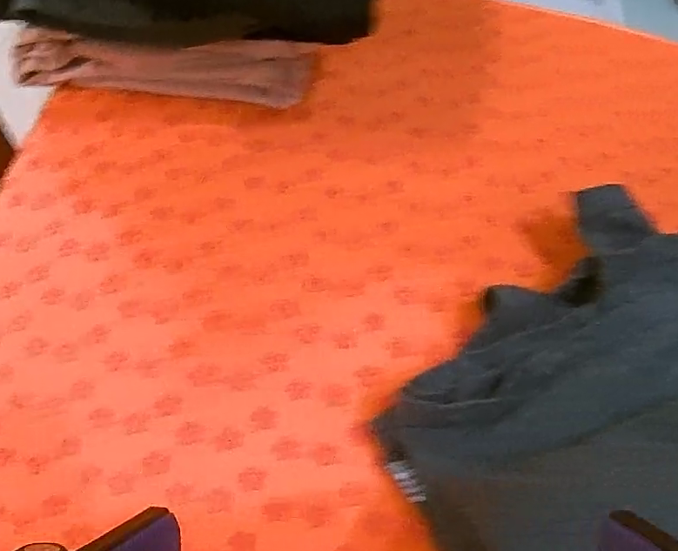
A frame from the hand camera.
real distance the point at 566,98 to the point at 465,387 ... 10 inches.
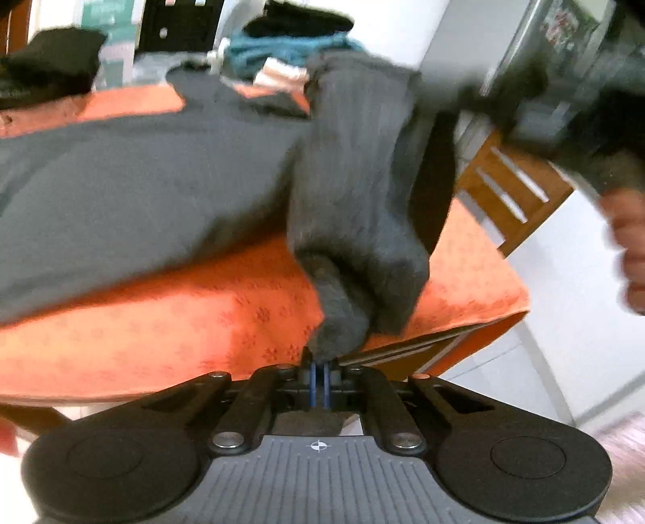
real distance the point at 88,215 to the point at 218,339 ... 7 inches.
